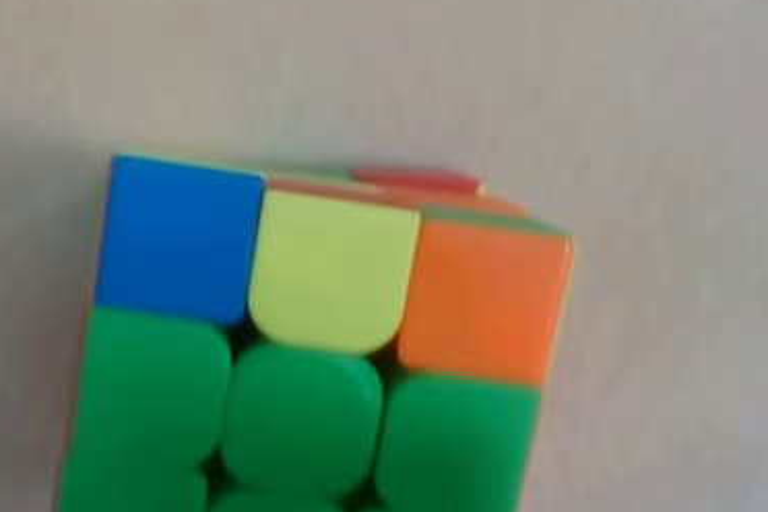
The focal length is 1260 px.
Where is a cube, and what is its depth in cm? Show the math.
Location: (304, 418)
Endpoints: (82, 354), (533, 432)
Apparent size = sqrt((533 - 82)^2 + (432 - 354)^2) = 458 px
True size: about 5.0 cm
Depth = focal length * true size / apparent size = 1260 * 5.0 / 458 = 13.8 cm
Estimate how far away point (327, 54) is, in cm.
19.4
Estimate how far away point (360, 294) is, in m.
0.135
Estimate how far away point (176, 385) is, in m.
0.137
